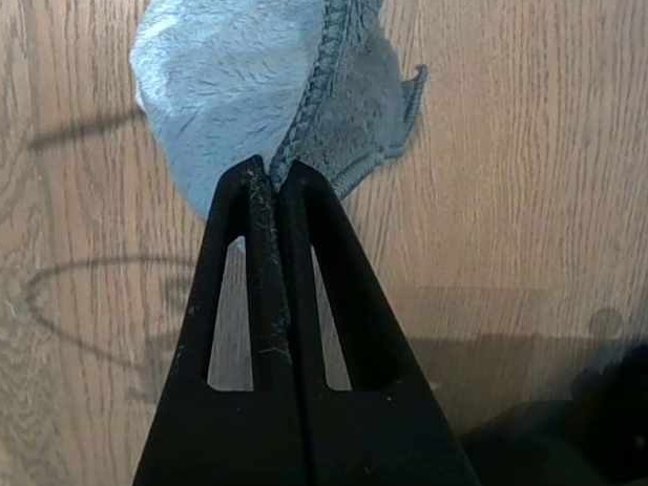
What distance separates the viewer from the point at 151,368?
0.577m

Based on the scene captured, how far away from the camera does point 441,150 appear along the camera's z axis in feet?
1.682

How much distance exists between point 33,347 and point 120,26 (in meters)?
0.286

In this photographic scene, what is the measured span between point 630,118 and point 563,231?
94 mm

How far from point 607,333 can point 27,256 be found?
47.2 centimetres

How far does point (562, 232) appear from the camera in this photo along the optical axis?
0.553 metres

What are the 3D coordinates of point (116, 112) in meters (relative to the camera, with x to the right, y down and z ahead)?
(-0.149, -0.093, 0.472)

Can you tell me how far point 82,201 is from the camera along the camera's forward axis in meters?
0.500

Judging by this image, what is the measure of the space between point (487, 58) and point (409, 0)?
6.9cm

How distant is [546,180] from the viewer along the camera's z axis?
53.2 centimetres

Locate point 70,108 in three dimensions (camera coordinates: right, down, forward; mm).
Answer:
(-181, -96, 466)

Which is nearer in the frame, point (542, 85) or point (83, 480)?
point (542, 85)

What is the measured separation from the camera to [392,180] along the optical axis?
1.700 feet

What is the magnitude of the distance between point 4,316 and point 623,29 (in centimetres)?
50.9

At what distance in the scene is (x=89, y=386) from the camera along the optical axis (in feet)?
1.908

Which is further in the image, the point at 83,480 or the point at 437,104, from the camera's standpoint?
the point at 83,480

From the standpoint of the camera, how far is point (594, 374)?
619mm

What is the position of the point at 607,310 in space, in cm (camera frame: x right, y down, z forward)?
(22.2, 5.3, 59.0)

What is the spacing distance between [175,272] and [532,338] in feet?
0.972

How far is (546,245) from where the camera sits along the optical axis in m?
0.557
